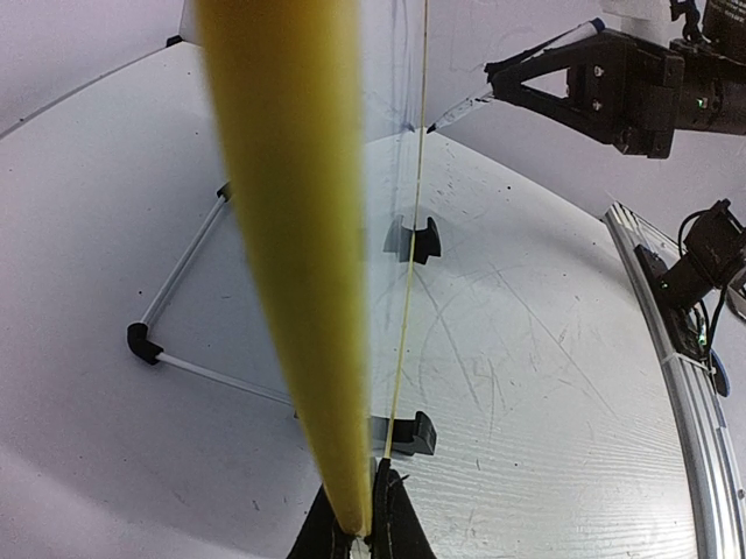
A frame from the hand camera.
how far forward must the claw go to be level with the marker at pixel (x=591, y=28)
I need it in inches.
5.9
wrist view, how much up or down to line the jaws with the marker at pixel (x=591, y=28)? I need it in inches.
up: 5.5
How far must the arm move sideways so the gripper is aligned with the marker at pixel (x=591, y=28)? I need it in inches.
right: 5.1
